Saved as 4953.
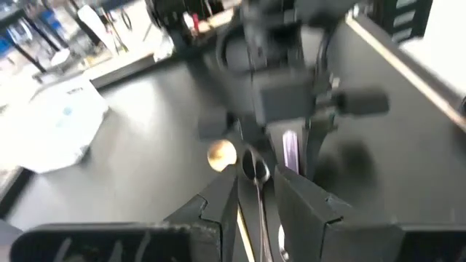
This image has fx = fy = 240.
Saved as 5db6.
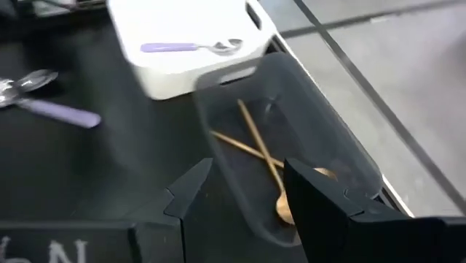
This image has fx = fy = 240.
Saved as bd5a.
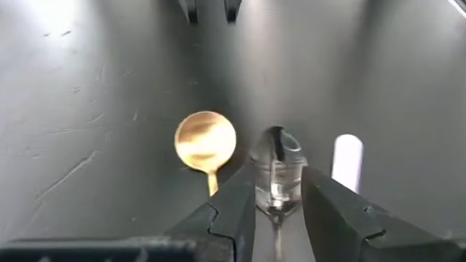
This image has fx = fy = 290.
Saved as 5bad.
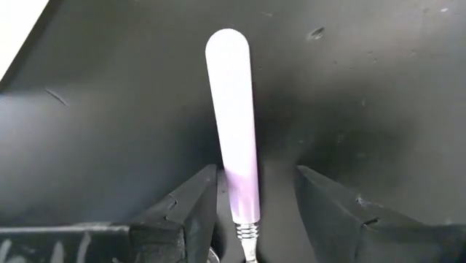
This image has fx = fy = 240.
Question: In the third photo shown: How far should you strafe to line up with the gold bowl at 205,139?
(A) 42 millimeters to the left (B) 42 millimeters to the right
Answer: (A) 42 millimeters to the left

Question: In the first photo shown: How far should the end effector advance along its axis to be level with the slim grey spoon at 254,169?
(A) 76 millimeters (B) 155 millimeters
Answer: (B) 155 millimeters

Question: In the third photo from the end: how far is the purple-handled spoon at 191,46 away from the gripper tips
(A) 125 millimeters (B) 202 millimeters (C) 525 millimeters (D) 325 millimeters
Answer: (D) 325 millimeters

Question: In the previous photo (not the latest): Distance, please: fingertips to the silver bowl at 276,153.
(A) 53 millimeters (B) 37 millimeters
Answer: (A) 53 millimeters

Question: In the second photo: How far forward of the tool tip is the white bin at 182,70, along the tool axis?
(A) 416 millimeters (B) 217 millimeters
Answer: (B) 217 millimeters

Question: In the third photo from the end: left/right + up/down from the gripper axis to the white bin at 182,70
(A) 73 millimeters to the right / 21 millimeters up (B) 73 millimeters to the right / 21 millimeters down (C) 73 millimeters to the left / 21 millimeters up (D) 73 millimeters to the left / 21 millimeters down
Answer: (C) 73 millimeters to the left / 21 millimeters up

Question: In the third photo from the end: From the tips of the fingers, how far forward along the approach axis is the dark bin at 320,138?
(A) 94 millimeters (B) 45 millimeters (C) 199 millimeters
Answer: (C) 199 millimeters

